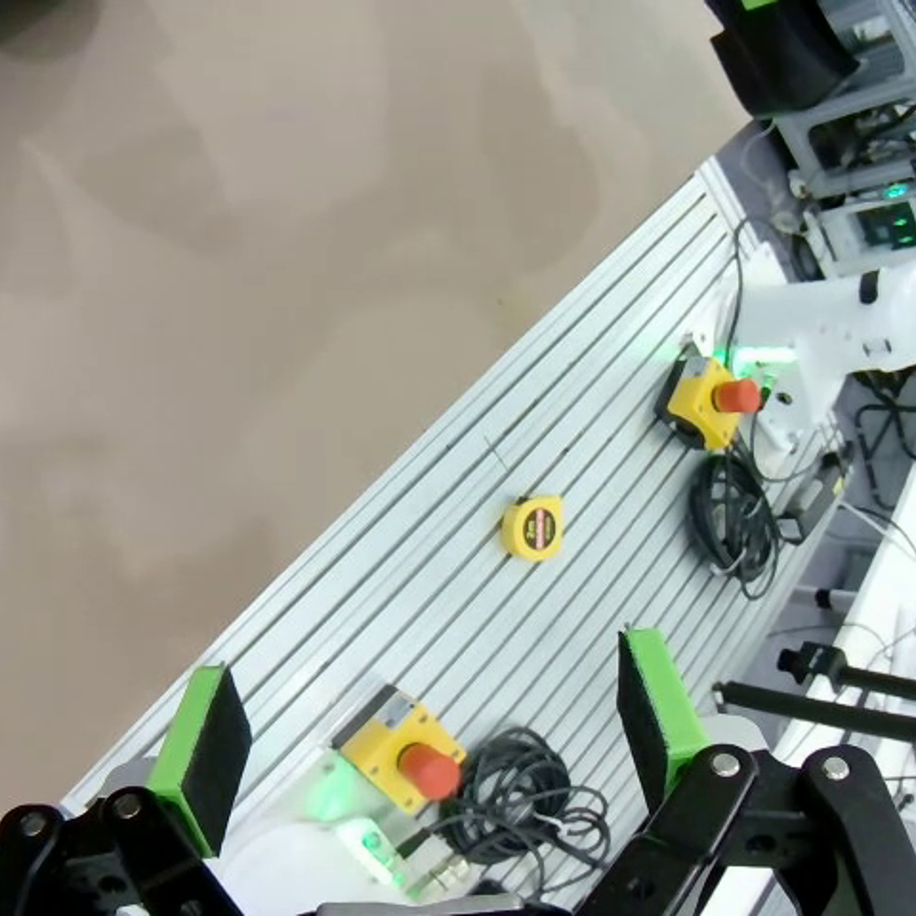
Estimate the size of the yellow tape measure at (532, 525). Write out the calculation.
Physical size ≈ 6.0 cm
Opposite edges: (532, 497), (532, 562)
Apparent size = 562 − 497 = 65 px
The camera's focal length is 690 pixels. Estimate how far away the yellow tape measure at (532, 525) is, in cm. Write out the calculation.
Distance from the camera = focal length × physical size ÷ apparent size = 690 × 6.0 ÷ 65 = 63.7 cm
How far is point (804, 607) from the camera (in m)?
1.25
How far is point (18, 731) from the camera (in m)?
0.32
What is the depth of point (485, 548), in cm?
63.7
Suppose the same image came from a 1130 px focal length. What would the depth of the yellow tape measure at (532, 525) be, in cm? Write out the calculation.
Distance from the camera = focal length × physical size ÷ apparent size = 1130 × 6.0 ÷ 65 = 104.3 cm
